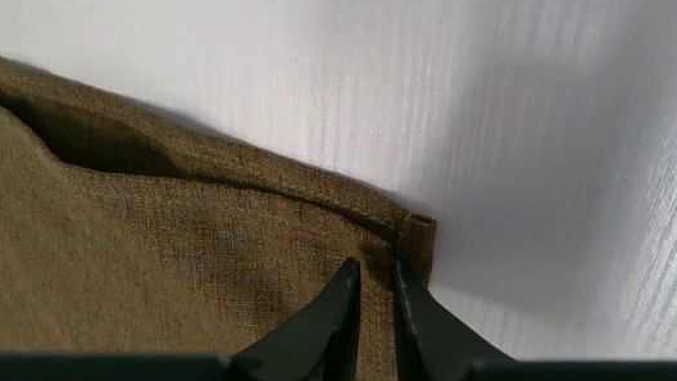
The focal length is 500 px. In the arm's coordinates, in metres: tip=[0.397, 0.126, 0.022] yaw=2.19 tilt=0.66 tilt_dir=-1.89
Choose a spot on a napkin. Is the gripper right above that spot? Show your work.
Napkin: pixel (164, 249)
Where the gripper would land: (376, 266)
Error right in the picture ≈ -0.083 m
Error up in the picture ≈ -0.010 m (measured in the arm's xy plane; from this camera angle, the point appears above the landing spot)
Picture right, in the arm's axes = (cos(yaw), sin(yaw)) = (cos(2.19), sin(2.19)) = (-0.580, 0.814)
Picture up, in the arm's axes = (-sin(yaw), cos(yaw)) = (-0.814, -0.580)
Move = error right × picture right + error up × picture up = -0.083 × (-0.580, 0.814) + (-0.010) × (-0.814, -0.580) = (0.056, -0.062) m
New position = tip + move = (0.397, 0.126) + (0.056, -0.062) = (0.453, 0.064) m
Length of the move = √(0.056² + (-0.062)²) = 0.084 m
Lined up (within 0.02 m)? 0.084 ≥ 0.02, so no
